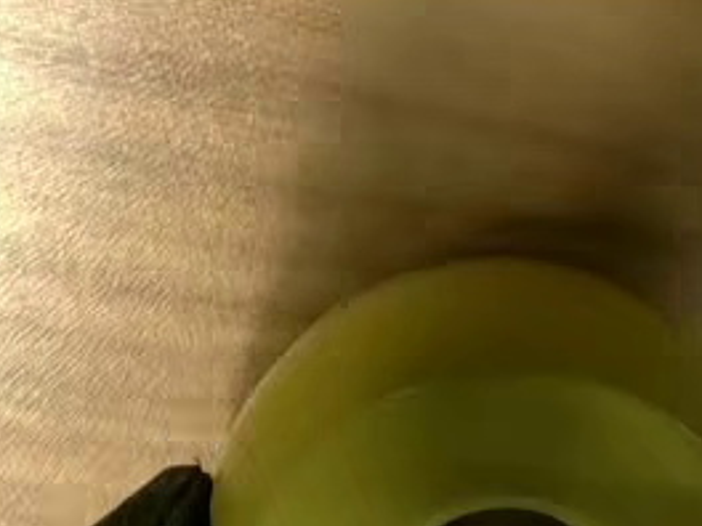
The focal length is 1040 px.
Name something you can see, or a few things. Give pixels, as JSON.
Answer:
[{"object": "yellow ring", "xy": [354, 476]}]

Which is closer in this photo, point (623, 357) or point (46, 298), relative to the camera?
point (623, 357)

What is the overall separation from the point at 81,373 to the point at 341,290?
1.02 inches

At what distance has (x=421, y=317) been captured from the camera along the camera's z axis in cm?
8.2

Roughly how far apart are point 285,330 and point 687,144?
42mm

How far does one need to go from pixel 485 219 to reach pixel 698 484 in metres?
0.03

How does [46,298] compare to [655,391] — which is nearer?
[655,391]

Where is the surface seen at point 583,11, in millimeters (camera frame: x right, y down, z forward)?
(20, -22, 88)

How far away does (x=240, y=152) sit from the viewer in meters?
0.09

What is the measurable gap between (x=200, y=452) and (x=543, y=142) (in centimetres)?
4.6

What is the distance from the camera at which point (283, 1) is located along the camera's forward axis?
0.09 meters

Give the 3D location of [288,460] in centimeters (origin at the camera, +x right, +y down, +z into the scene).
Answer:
(-0.4, 1.5, 8.2)

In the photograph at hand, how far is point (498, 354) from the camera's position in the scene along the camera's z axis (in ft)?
0.26

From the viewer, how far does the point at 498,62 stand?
0.296 ft

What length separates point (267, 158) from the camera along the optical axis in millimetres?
95

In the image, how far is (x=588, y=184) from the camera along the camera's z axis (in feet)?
0.31

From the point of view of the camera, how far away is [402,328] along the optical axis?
8.2 cm
